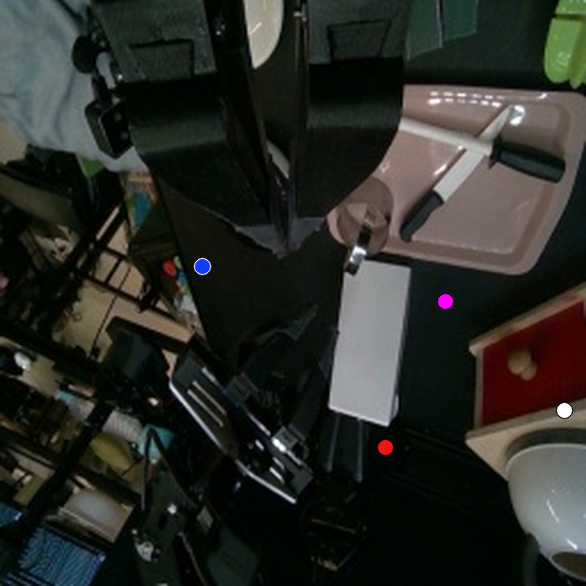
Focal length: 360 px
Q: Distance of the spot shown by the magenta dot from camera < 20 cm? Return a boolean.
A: false
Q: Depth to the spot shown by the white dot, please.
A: 31.7 cm
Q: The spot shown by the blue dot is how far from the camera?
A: 58.1 cm
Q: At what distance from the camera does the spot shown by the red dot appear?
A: 65.7 cm
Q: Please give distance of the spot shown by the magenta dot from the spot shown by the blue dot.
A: 36.4 cm
